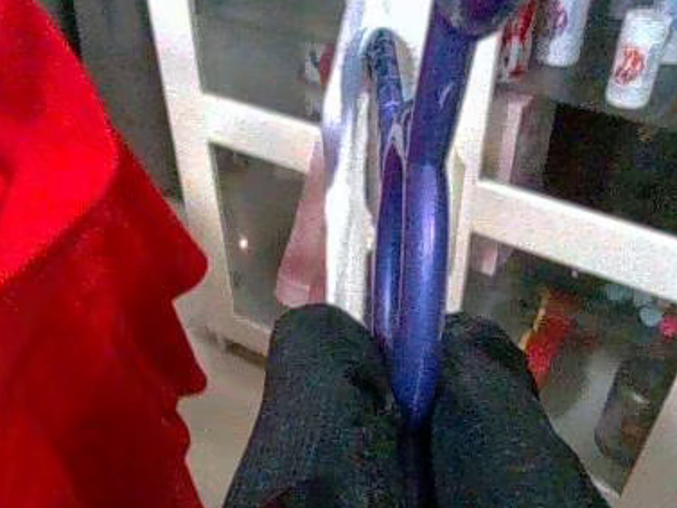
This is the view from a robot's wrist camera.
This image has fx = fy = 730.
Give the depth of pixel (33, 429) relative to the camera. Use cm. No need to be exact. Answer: 28 centimeters.
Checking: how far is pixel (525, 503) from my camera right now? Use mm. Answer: 61 millimeters.
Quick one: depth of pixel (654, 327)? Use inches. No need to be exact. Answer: 29 inches.
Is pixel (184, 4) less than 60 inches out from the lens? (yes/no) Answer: Yes.
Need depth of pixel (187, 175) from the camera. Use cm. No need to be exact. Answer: 98 centimeters.
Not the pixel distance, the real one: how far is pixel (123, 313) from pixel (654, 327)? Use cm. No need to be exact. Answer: 58 centimeters.
